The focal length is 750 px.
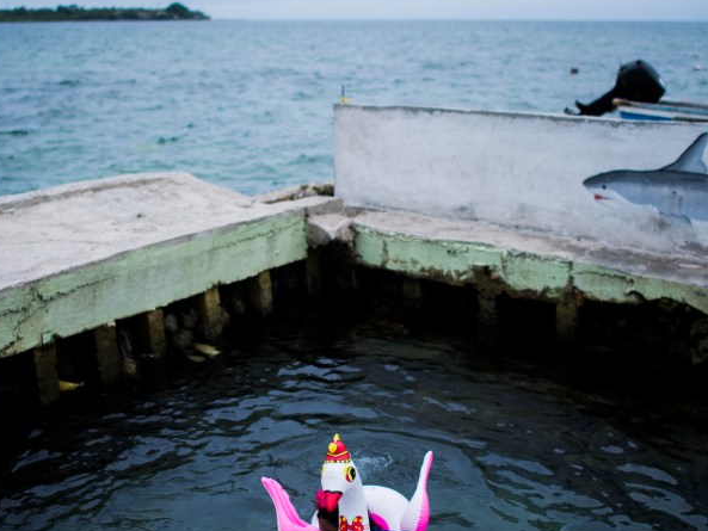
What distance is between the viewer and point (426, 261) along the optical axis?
9.31 meters

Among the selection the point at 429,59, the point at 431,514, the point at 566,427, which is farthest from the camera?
the point at 429,59

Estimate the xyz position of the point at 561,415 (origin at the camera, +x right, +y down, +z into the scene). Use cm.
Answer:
(206, 149, 741)

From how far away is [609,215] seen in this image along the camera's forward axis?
8.77 metres

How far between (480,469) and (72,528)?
3.45 metres

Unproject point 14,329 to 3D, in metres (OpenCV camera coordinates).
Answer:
(-3.16, 0.60, 6.94)

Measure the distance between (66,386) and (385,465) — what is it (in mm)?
3543

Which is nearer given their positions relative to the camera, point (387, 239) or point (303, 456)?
point (303, 456)

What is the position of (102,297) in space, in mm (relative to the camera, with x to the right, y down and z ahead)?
(-2587, 333, 7674)

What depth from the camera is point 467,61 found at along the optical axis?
73.0 m

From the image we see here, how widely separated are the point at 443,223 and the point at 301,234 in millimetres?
1865

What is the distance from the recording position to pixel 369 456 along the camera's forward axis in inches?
269

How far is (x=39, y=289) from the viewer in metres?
7.06

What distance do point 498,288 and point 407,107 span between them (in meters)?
2.71

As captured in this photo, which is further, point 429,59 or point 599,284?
point 429,59

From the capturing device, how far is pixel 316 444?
23.1 feet

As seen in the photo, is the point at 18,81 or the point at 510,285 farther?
the point at 18,81

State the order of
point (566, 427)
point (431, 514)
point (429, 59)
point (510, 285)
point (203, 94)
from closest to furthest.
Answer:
point (431, 514) → point (566, 427) → point (510, 285) → point (203, 94) → point (429, 59)

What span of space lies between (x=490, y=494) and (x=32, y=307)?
178 inches

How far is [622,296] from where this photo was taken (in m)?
8.07

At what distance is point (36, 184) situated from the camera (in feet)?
72.4

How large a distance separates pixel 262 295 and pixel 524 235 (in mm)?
3423

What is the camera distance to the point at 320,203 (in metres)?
10.2
